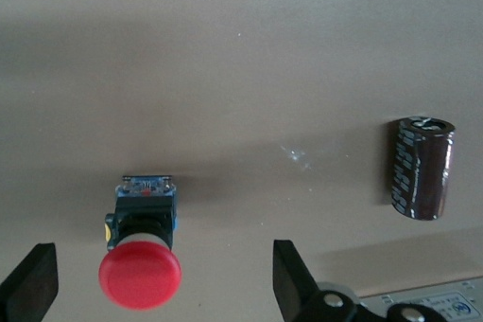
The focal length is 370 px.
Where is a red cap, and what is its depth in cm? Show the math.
Location: (140, 272)
Endpoints: (99, 282), (179, 269)
Size in pixels = sqrt((179 - 99)^2 + (282 - 269)^2) = 81 px
Real size ≈ 3.8 cm
Depth = focal length * real size / size in pixels = 370 * 3.8 / 81 = 17.4 cm
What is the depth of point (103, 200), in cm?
24.0
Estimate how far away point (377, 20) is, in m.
0.22
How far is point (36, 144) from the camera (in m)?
0.22
